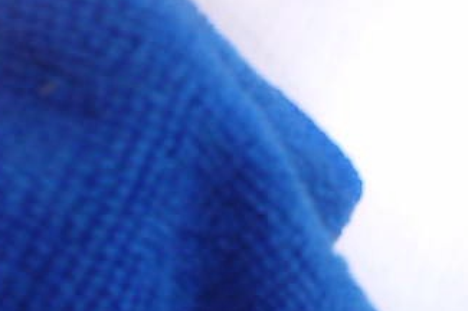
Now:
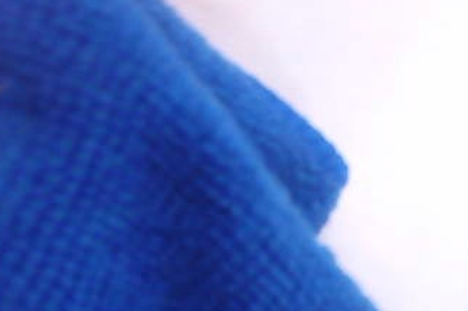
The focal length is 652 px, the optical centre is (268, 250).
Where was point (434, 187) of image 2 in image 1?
[437, 112]
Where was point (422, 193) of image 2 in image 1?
[427, 116]
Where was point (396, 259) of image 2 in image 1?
[404, 176]
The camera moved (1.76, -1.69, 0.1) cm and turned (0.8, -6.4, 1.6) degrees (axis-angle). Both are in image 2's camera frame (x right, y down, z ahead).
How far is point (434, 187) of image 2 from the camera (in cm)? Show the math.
In image 1: (437, 112)
Lens distortion: small
With the camera's turn undone = (437, 112) rotated by (-0.8, 6.4, -1.6) degrees = (513, 111)
Shift in x = 513 - 434 = 79 px
Pixels from centre = 513 - 268 = 245 px
Depth = (focal length × move right - pixels from centre × move ahead) / shift = (652 × 1.76 - 245 × 0.1) / 79 = (1147.52 - 24.5) / 79 = 1123.02 / 79 = 14.2 cm
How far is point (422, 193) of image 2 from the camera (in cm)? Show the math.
In image 1: (427, 116)
Lens distortion: small
With the camera's turn undone = (427, 116) rotated by (-0.8, 6.4, -1.6) degrees = (502, 116)
Shift in x = 502 - 422 = 80 px
Pixels from centre = 502 - 268 = 234 px
Depth = (focal length × move right - pixels from centre × move ahead) / shift = (652 × 1.76 - 234 × 0.1) / 80 = (1147.52 - 23.4) / 80 = 1124.12 / 80 = 14.1 cm
